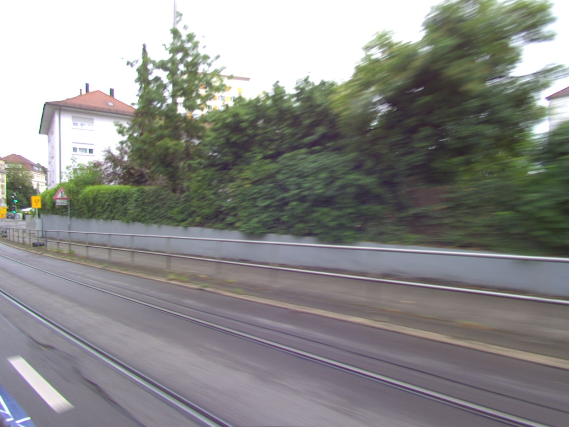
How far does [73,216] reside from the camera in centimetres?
2136

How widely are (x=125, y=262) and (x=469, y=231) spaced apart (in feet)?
31.6

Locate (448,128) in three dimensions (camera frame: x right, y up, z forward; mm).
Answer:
(3165, 1598, 6912)

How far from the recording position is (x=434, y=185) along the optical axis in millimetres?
7390

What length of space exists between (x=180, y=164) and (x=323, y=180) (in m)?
6.98

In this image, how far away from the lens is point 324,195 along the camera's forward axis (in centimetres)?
859

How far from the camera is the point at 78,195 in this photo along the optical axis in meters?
19.8

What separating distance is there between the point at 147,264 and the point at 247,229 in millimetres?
3202

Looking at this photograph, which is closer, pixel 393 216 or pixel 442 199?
pixel 442 199

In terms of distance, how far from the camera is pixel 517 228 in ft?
20.6

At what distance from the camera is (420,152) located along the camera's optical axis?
7.21m

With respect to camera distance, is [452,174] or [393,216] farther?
[393,216]

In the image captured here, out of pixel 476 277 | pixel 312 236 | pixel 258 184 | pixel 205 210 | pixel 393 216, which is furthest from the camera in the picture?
pixel 205 210

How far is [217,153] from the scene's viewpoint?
14.1 m

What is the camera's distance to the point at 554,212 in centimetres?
584

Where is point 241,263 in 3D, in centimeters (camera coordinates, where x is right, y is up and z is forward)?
(-124, -142, 1027)

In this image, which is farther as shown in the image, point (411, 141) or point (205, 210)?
point (205, 210)

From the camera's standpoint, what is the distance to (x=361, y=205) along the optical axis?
8.22 m

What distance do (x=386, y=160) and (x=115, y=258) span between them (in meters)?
9.54

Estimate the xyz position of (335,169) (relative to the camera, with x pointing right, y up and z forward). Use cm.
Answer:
(122, 103, 858)

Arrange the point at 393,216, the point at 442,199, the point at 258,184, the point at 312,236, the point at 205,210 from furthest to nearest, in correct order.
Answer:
1. the point at 205,210
2. the point at 258,184
3. the point at 312,236
4. the point at 393,216
5. the point at 442,199

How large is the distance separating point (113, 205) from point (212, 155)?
757 cm

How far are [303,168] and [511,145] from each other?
4.92 m
